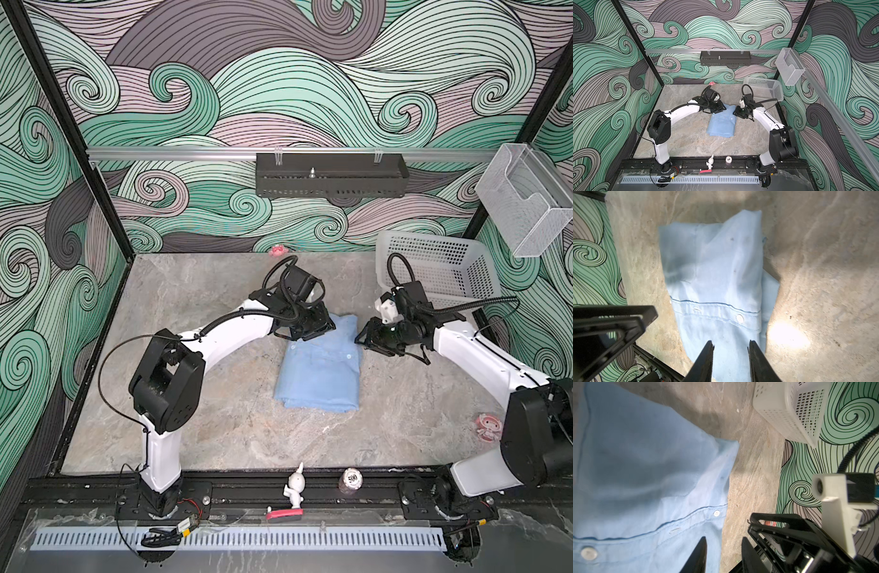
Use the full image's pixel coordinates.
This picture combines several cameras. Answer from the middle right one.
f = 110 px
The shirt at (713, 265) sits 91 mm from the gripper's fingertips.
